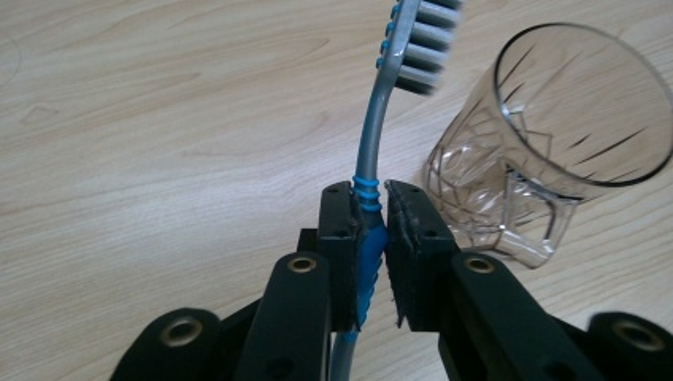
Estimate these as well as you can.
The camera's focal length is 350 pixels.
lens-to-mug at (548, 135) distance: 202 mm
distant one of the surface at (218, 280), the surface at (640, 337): The surface at (218, 280)
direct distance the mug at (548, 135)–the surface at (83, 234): 278 mm
